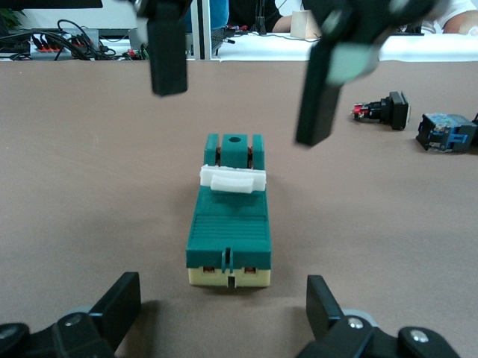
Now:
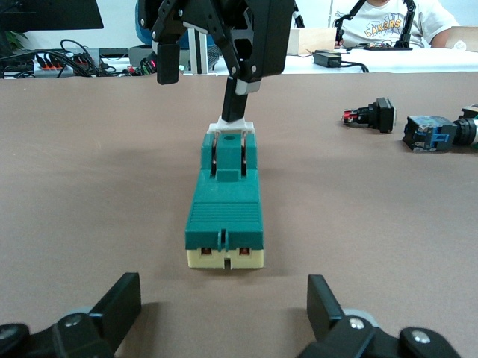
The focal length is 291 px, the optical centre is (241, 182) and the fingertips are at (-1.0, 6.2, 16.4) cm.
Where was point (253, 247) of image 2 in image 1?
[260, 267]
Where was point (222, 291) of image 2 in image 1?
[225, 312]
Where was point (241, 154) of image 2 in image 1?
[247, 158]
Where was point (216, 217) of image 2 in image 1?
[220, 233]
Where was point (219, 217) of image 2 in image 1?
[224, 233]
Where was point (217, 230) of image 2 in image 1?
[221, 248]
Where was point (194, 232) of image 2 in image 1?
[196, 250]
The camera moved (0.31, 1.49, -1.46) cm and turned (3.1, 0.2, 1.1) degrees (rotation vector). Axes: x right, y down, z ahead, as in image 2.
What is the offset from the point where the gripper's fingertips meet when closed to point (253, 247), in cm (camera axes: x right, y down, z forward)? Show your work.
Match in image 1: (260, 267)
Lens distortion: small
Corrected for the turn = (260, 267) rotated by (-3.1, -0.2, -1.1) degrees = (261, 284)
Disparity in y = 284 - 247 = 37 px
Pixels from centre = 284 - 182 = 102 px
Depth = (focal length * move down - pixels from centre * move ahead) / disparity = (291 * 1.49 - 102 * (-1.46)) / 37 = (433.59 - (-148.92)) / 37 = 582.51 / 37 = 15.7 cm
Right of the camera = (x - centre x) * depth / focal length = (253 - 241) * 15.7 / 291 = 0.6 cm
Down from the camera = (y - centre y) * depth / focal length = (247 - 182) * 15.7 / 291 = 3.5 cm
Offset = (right, down, depth) - fingertips = (0.6, 3.5, 15.7) - (-1.0, 6.2, 16.4) = (1.6, -2.7, -0.7) cm
Is that point where the fingertips would close? no
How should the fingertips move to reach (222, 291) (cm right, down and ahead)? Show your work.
Match in image 1: (225, 312)
Lens distortion: small
Corrected for the turn = (225, 312) rotated by (-3.1, -0.2, -1.1) degrees = (226, 332)
Disparity in y = 332 - 291 = 41 px
Pixels from centre = 332 - 182 = 150 px
Depth = (focal length * move down - pixels from centre * move ahead) / disparity = (291 * 1.49 - 150 * (-1.46)) / 41 = (433.59 - (-219)) / 41 = 652.59 / 41 = 15.9 cm
Right of the camera = (x - centre x) * depth / focal length = (222 - 241) * 15.9 / 291 = -1.0 cm
Down from the camera = (y - centre y) * depth / focal length = (291 - 182) * 15.9 / 291 = 6.0 cm
Offset = (right, down, depth) - fingertips = (-1.0, 6.0, 15.9) - (-1.0, 6.2, 16.4) = (0.0, -0.2, -0.5) cm
Is that point where the fingertips would close? yes
